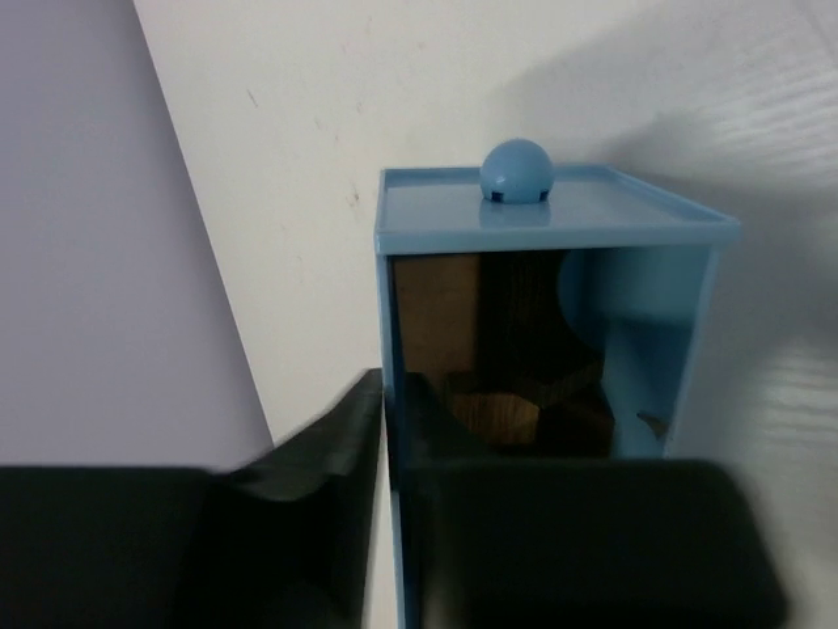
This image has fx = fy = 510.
- The round knob remains still. In the picture, must the wood blocks travel down or up to get to it?
- up
- Which direction should the gripper move sideways to line up with the round knob?
- right
- To withdraw sideways from the wood blocks, should the gripper move to the left or to the right?
- left
